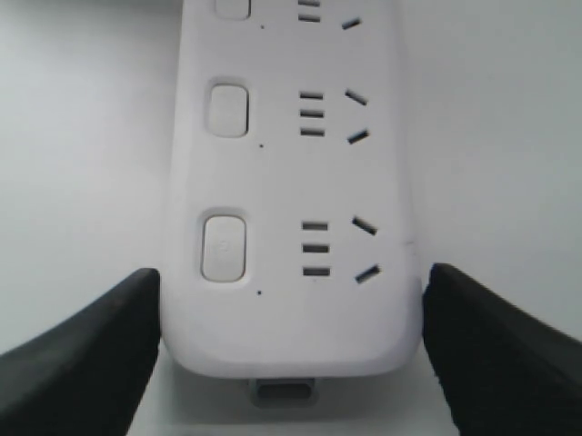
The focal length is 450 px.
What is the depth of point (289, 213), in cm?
12.4
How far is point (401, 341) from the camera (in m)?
0.099
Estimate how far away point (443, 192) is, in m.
0.167
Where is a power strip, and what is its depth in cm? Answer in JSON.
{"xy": [292, 281], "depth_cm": 11.7}
